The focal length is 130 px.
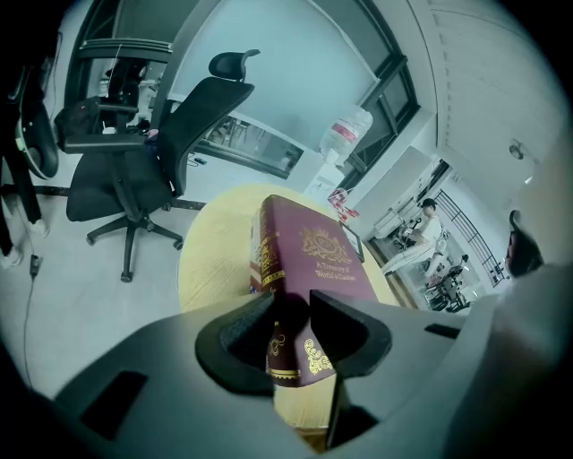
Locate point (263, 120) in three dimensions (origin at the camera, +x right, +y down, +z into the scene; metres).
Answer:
(-0.210, -0.938, 1.003)

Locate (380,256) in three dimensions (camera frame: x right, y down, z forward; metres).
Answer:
(1.852, 0.582, 2.368)

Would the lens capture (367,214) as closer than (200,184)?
No

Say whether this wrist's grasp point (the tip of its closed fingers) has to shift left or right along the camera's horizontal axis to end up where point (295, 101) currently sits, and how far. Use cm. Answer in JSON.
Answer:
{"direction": "right", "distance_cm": 5.6}

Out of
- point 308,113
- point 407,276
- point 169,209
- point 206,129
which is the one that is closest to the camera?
point 206,129

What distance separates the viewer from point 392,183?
163.2 centimetres

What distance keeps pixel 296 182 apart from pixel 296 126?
2.062 ft

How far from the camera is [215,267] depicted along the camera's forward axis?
0.518 ft

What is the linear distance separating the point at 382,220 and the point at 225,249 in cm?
240.4

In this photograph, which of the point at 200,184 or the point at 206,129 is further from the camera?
the point at 200,184

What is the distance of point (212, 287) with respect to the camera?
0.459 ft

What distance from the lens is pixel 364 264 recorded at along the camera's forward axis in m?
0.41

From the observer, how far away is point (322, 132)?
4.198 feet

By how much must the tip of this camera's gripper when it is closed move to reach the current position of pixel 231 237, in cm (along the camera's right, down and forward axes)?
(-9.6, -3.8, 9.4)

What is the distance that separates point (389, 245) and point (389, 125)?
2.32 metres

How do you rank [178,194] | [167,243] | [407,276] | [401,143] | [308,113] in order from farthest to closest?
[407,276], [401,143], [308,113], [167,243], [178,194]

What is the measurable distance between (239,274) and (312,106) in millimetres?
1506

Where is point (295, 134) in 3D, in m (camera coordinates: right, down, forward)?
(0.073, -0.933, 1.215)

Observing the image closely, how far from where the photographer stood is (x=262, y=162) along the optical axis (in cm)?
138.8

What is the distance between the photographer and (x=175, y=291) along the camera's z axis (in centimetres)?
62.8

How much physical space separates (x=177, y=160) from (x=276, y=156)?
116.9cm

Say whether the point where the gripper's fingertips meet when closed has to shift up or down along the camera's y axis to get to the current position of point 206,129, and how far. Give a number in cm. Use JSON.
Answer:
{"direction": "up", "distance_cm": 43.5}

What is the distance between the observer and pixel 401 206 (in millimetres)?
1840

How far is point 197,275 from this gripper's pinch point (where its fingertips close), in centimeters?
11.7

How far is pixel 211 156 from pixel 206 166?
7.80 inches

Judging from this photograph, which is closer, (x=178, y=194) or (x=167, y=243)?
(x=178, y=194)

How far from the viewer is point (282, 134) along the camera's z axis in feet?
3.80
